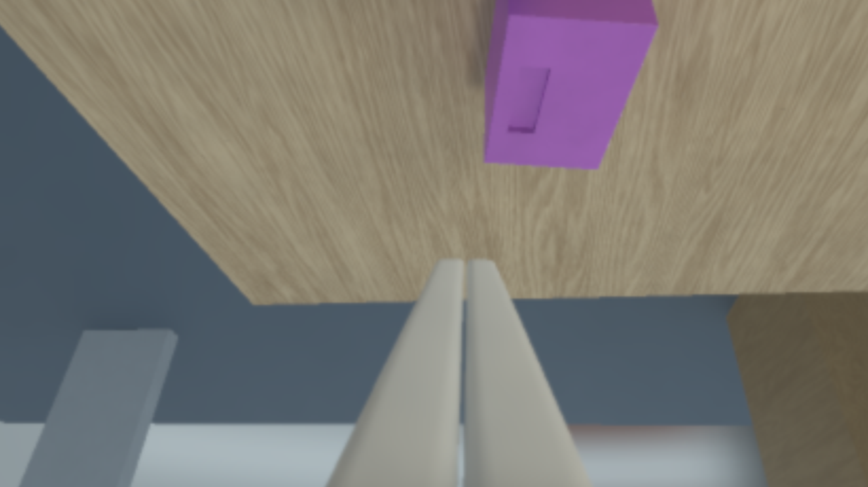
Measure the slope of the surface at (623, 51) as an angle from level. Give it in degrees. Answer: 0 deg.
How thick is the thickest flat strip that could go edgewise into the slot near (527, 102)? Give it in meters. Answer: 0.016 metres.
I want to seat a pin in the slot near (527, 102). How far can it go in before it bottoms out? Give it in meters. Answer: 0.005 metres.
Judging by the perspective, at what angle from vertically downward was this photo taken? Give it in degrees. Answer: 59 deg.
